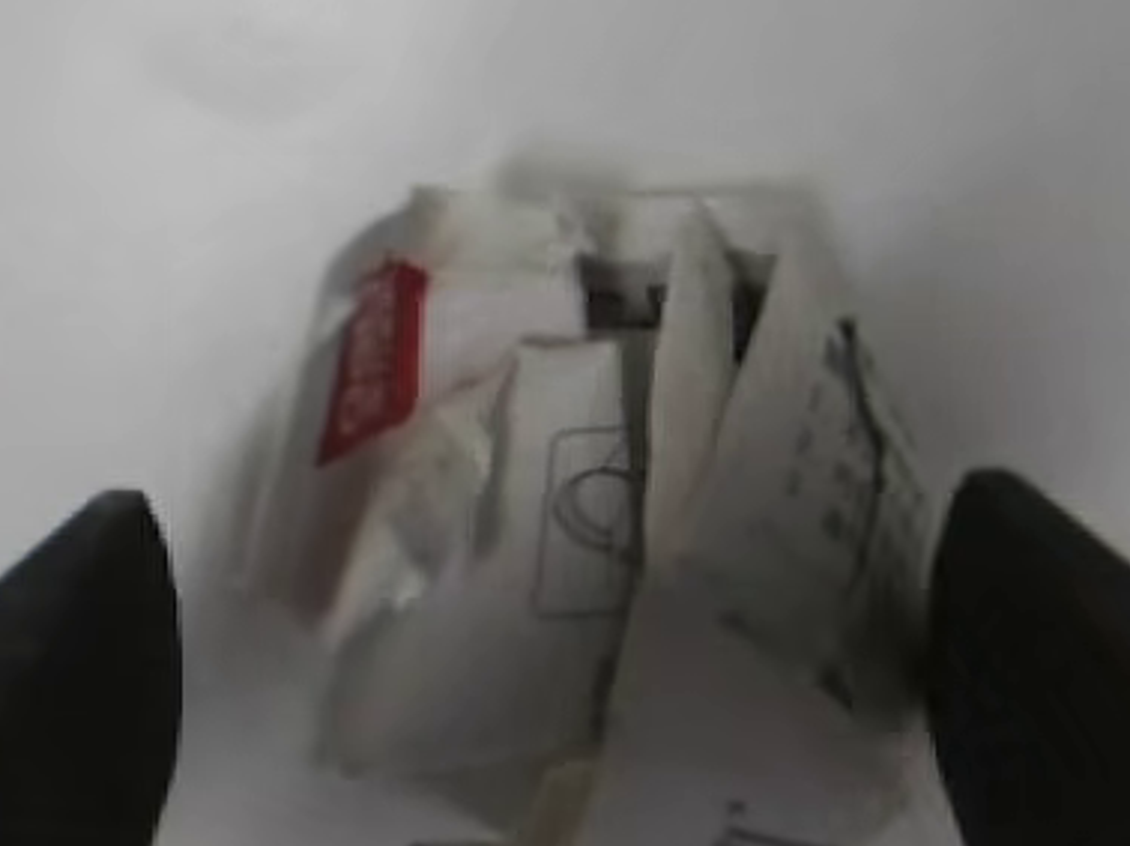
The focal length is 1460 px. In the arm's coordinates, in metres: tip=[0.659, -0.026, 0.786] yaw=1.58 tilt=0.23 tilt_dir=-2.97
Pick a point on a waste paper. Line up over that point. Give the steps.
Waste paper: pixel (611, 533)
Spot straight below the gripper: (557, 602)
Error right in the picture ≈ 0.005 m
Error up in the picture ≈ 0.009 m
Picture right, in the arm's axes = (cos(yaw), sin(yaw)) = (cos(1.58), sin(1.58)) = (-0.009, 1.000)
Picture up, in the arm's axes = (-sin(yaw), cos(yaw)) = (-1.000, -0.009)
Move = error right × picture right + error up × picture up = 0.005 × (-0.009, 1.000) + 0.009 × (-1.000, -0.009) = (-0.009, 0.005) m
Goal = tip + move = (0.659, -0.026) + (-0.009, 0.005) = (0.650, -0.021) m
Distance to move = √((-0.009)² + 0.005²) = 0.010 m
Lined up before the move (within 0.02 m)? 0.010 < 0.02, so yes
